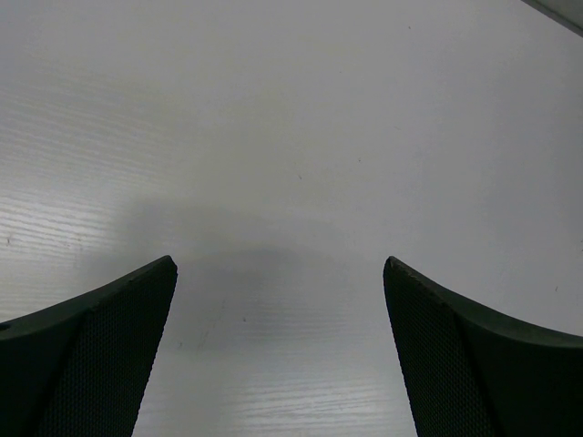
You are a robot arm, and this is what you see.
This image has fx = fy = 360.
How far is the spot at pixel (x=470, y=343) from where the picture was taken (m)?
About 0.076 m.

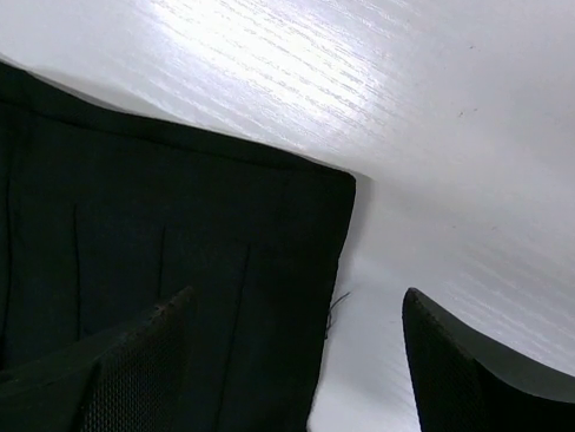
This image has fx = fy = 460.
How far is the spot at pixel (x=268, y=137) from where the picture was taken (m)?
About 0.183 m.

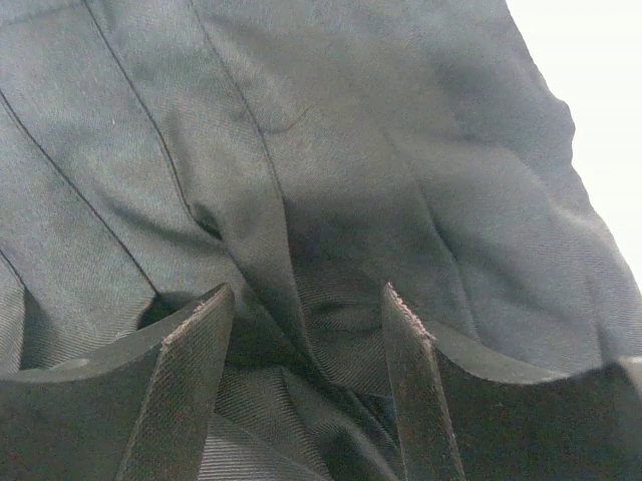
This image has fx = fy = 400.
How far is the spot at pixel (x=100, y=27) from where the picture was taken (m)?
About 0.146 m.

